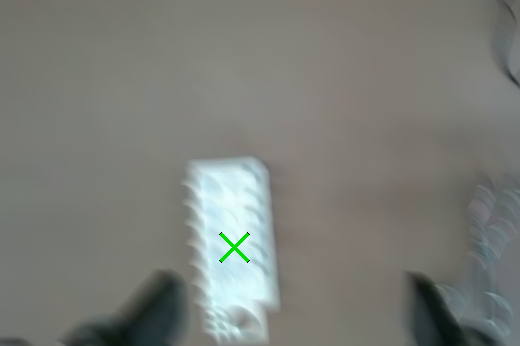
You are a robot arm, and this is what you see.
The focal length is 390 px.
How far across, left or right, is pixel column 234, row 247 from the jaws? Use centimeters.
Left by 10.6 centimetres.

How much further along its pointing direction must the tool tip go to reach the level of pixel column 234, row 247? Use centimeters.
32.5 centimetres.

